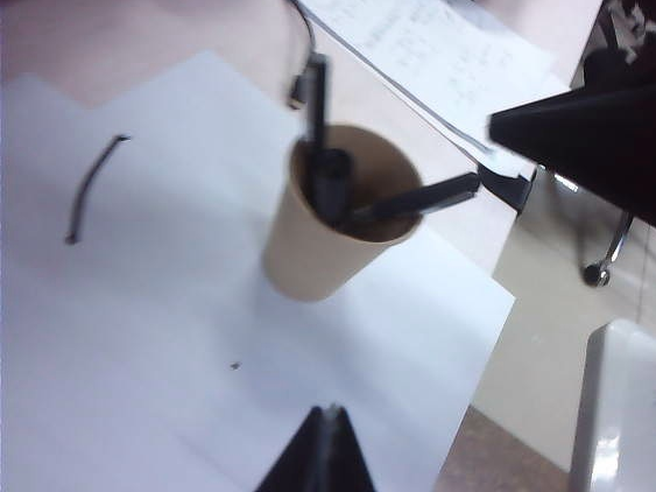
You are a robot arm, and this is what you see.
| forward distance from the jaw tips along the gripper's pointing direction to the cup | 15.7 cm |
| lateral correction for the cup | left |
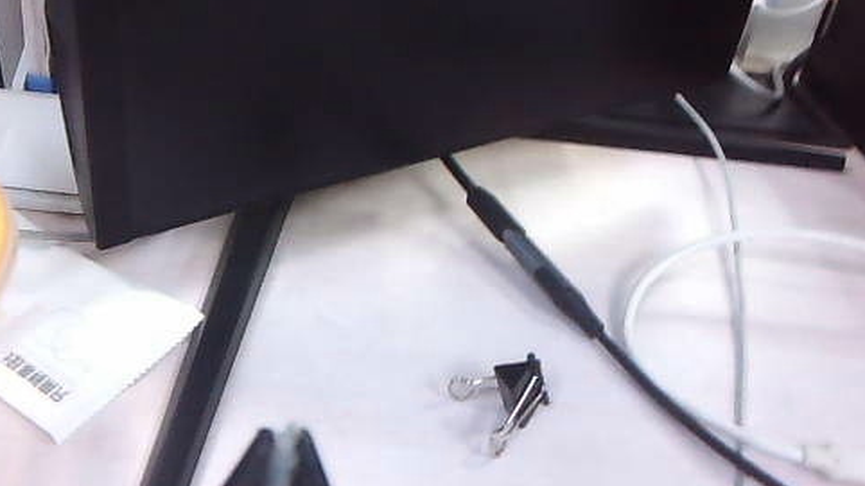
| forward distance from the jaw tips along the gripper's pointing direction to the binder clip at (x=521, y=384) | 15.0 cm |
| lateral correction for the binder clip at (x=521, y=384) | right |
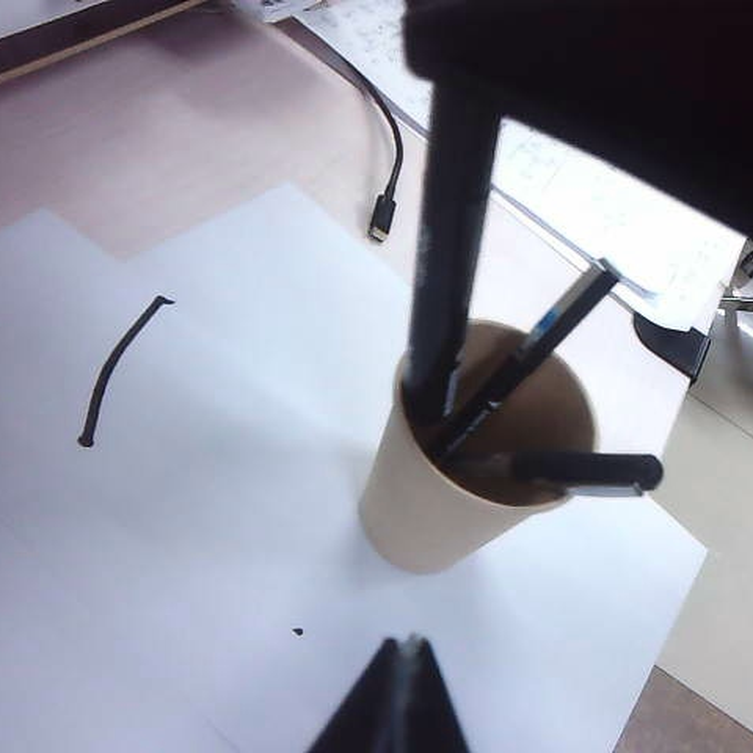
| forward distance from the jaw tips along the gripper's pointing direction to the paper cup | 12.8 cm |
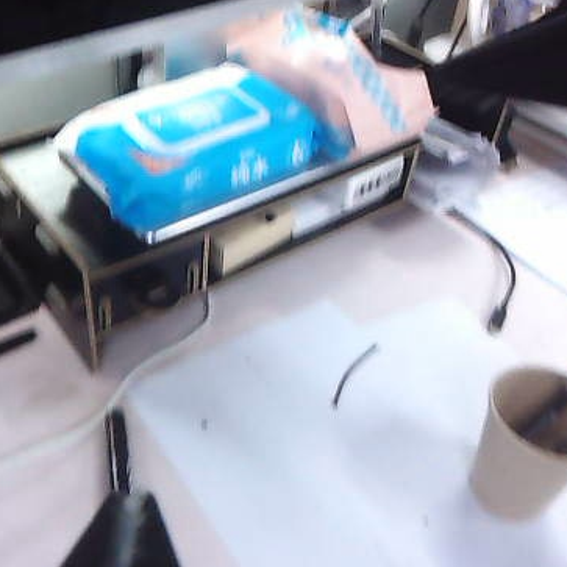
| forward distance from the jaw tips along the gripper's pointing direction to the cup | 26.1 cm |
